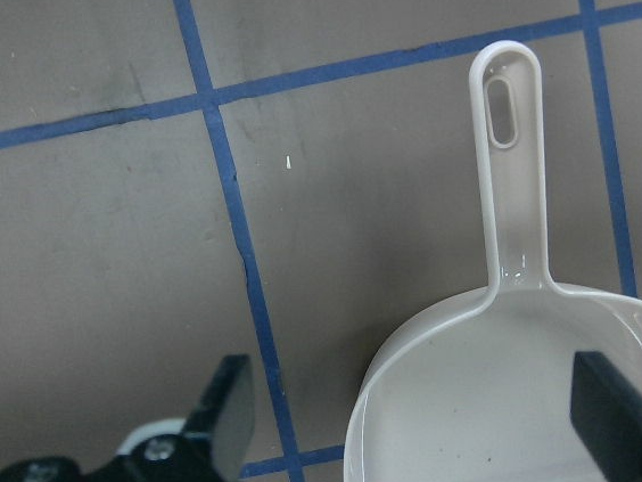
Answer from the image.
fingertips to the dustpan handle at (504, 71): Right: 6.5 cm, up: 9.8 cm, forward: 19.3 cm
